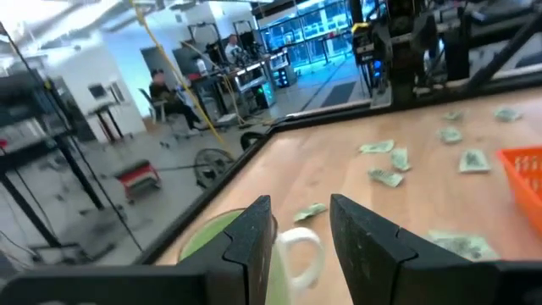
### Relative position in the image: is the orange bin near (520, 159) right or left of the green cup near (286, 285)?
Right

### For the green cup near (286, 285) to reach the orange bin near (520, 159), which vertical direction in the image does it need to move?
Up

